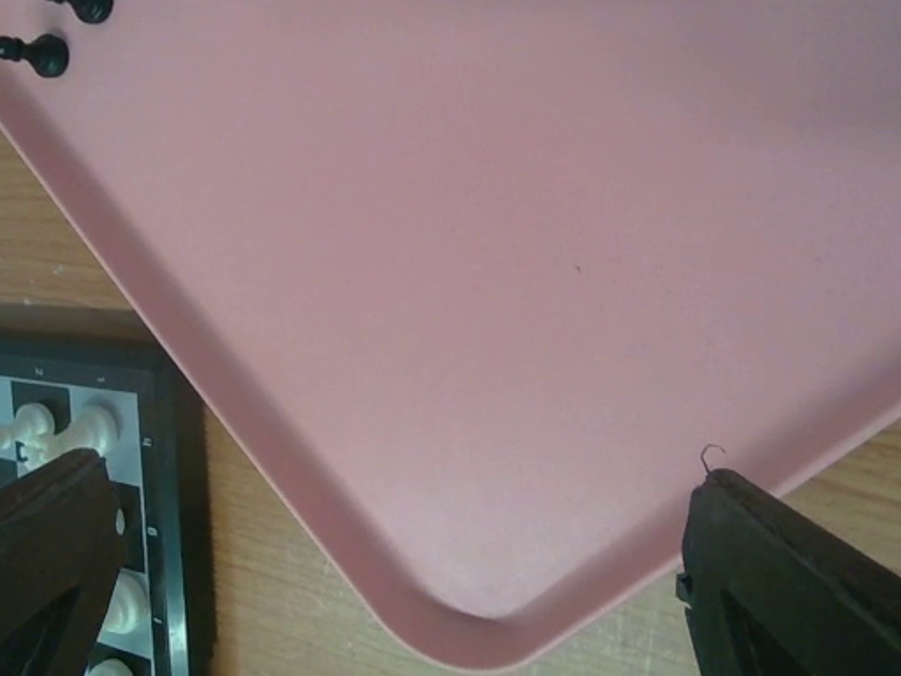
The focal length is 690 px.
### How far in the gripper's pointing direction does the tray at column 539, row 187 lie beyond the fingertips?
roughly 4.1 inches

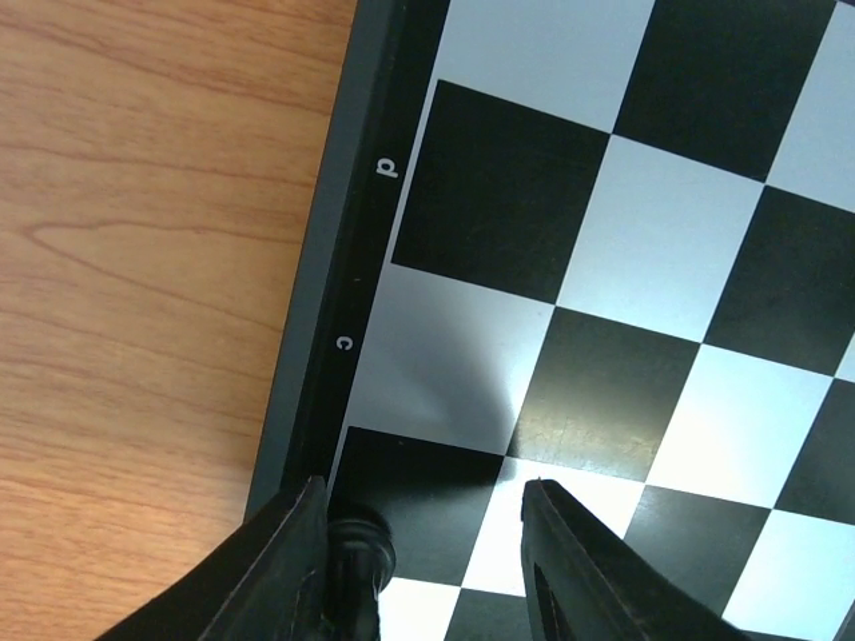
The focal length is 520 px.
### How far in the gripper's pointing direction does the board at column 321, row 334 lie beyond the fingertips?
roughly 0.5 inches

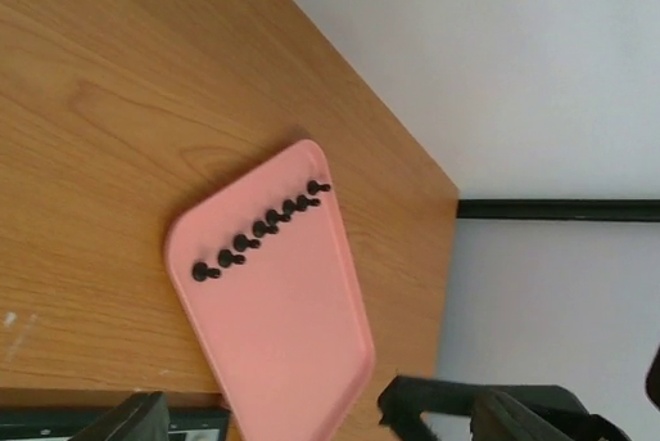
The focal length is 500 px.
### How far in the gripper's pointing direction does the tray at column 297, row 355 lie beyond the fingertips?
roughly 13.6 inches

